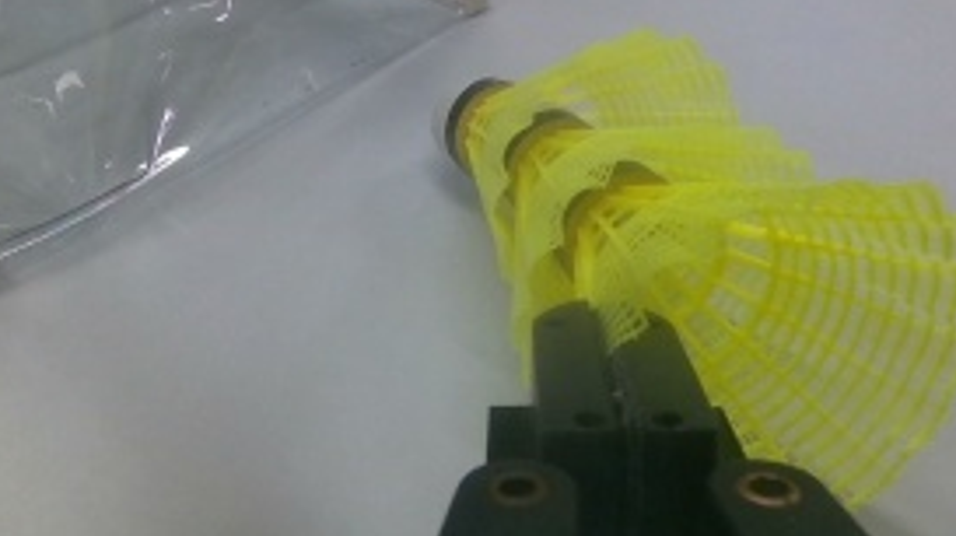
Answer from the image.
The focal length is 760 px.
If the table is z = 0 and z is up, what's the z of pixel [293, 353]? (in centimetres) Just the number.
0.0

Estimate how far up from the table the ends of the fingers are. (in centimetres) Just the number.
4.8

